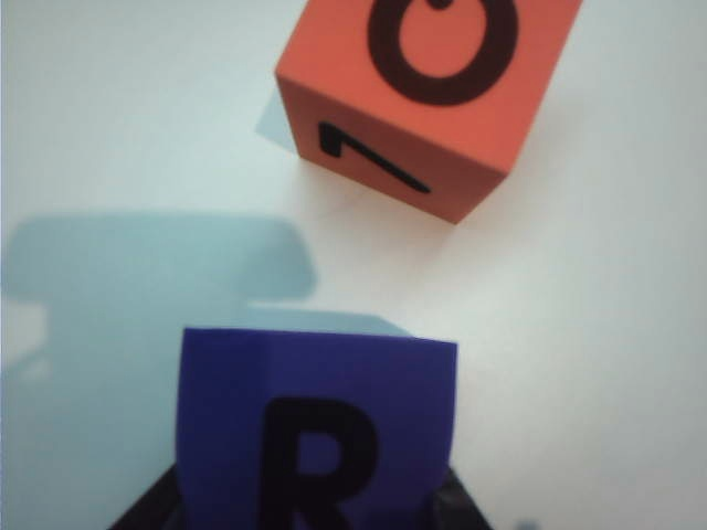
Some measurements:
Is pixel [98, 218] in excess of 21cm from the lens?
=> no
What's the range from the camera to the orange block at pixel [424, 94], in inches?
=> 3.8in
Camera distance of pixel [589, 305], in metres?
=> 0.145m
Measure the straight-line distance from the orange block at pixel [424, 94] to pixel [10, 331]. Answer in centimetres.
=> 12.7cm
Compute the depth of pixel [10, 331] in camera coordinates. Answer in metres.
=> 0.139m
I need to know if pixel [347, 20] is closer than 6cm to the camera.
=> no
